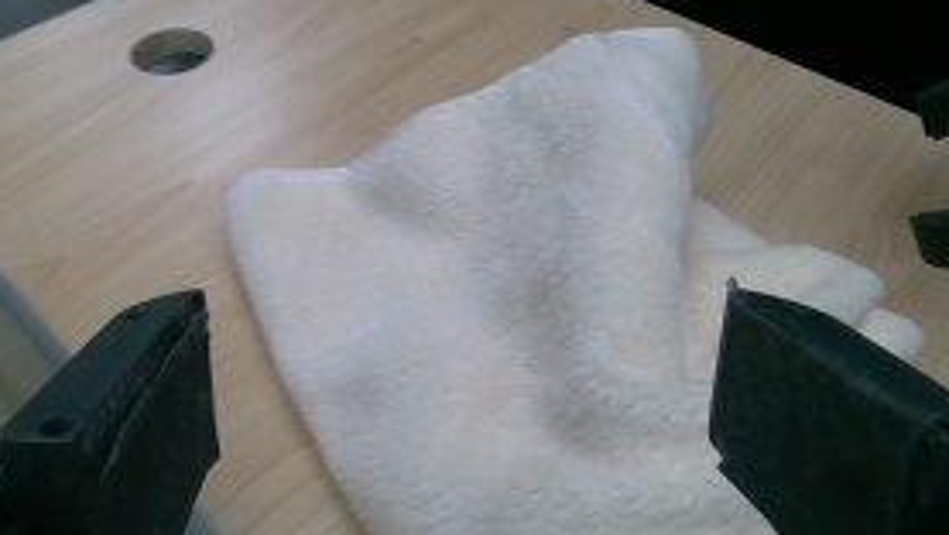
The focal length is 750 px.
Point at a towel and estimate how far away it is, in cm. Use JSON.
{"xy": [519, 348], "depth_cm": 26.6}
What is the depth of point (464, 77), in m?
0.424
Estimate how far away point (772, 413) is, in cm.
8.8
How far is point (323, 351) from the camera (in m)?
0.291
